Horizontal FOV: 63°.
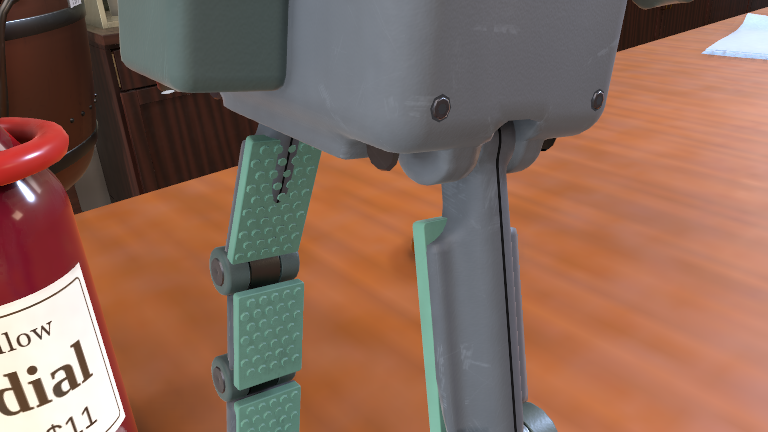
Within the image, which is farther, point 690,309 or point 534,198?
point 534,198

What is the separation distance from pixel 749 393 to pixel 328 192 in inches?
15.38

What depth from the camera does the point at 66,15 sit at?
775 mm

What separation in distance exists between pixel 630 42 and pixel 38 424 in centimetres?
461.1

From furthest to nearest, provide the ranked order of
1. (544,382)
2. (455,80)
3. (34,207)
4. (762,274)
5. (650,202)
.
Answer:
(650,202) → (762,274) → (544,382) → (34,207) → (455,80)

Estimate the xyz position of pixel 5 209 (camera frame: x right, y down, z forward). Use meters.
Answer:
(-0.137, -0.002, 0.225)

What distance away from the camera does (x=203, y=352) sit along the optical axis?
1.287 ft

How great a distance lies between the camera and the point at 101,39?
2.101 metres

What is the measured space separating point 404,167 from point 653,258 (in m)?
0.406

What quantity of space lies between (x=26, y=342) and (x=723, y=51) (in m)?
1.136

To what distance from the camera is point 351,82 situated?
99mm

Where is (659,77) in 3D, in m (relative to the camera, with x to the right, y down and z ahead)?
(0.418, -0.210, 0.943)

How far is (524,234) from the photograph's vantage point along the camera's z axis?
0.513 metres

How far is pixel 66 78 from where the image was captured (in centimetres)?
79.0

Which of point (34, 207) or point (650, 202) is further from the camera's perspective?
point (650, 202)

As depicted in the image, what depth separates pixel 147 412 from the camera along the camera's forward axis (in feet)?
1.136

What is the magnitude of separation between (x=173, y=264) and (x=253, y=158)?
353 mm

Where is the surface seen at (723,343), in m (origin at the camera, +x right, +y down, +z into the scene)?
(0.206, 0.077, 0.376)

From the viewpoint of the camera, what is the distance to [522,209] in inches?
21.86

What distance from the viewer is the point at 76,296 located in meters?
0.255

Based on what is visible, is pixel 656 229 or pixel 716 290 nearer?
pixel 716 290

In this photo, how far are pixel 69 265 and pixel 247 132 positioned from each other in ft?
7.873

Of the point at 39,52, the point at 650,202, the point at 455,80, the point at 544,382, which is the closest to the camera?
the point at 455,80
